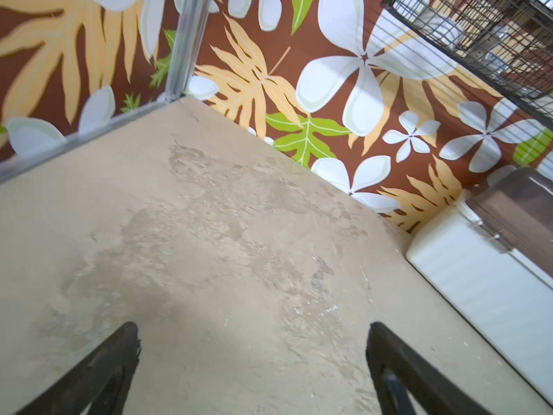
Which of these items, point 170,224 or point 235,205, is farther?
point 235,205

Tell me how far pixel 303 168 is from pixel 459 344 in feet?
1.264

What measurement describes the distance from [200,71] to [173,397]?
0.547 meters

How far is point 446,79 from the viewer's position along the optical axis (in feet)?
1.483

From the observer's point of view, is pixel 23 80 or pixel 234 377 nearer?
pixel 234 377

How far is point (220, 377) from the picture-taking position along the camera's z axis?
0.632ft

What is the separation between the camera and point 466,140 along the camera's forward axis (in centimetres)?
50.1

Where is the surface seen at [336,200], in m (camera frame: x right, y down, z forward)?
(0.124, -0.014, 0.510)

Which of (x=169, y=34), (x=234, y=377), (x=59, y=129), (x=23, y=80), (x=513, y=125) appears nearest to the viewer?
(x=234, y=377)

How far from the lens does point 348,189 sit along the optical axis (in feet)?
1.959

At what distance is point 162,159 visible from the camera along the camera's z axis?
320 millimetres

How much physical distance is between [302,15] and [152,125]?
33.1cm

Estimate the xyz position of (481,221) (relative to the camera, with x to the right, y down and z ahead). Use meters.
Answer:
(0.316, 0.020, 0.397)

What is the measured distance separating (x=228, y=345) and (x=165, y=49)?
19.53 inches

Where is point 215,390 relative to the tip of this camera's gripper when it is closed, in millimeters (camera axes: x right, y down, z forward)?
(-39, 88, 90)

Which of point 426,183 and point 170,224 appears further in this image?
point 426,183

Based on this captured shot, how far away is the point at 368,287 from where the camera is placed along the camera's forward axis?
1.225 feet

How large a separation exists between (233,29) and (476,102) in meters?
0.476

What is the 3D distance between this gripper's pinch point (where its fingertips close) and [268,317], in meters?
0.168

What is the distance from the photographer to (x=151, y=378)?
0.547 ft

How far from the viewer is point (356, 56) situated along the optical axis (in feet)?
1.487

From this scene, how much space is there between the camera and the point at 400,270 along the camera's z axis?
0.454 meters

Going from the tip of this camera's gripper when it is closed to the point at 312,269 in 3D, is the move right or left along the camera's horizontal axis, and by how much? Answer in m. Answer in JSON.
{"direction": "right", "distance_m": 0.059}

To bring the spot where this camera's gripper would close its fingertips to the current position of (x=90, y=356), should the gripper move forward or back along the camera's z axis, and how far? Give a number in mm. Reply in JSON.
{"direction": "back", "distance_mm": 26}

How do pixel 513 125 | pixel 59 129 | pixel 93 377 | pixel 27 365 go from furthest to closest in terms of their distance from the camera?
pixel 513 125
pixel 59 129
pixel 27 365
pixel 93 377

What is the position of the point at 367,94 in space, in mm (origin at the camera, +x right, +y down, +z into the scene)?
(179, -210, 484)

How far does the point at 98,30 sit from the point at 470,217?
0.598 metres
